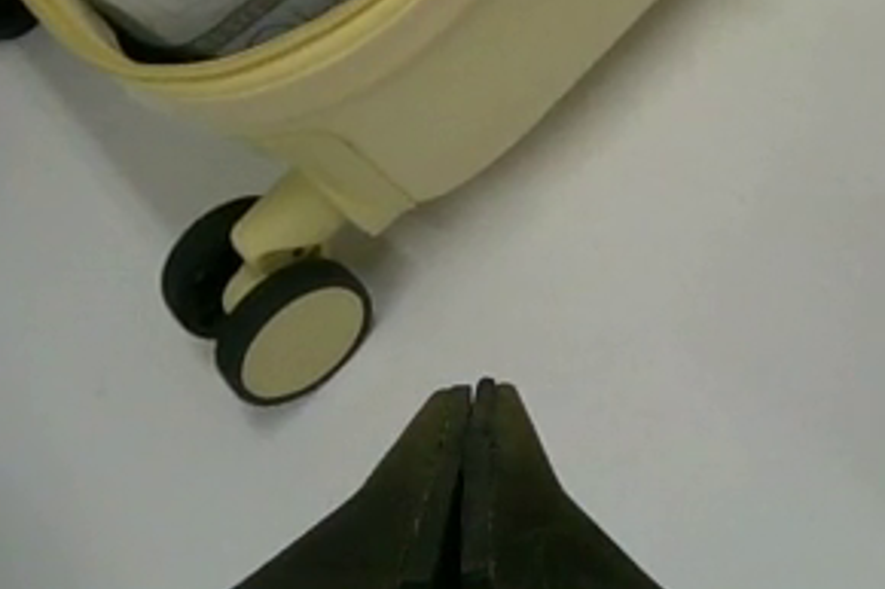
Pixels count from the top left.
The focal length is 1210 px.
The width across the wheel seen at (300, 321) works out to 5 centimetres.
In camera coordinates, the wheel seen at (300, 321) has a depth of 38 centimetres.
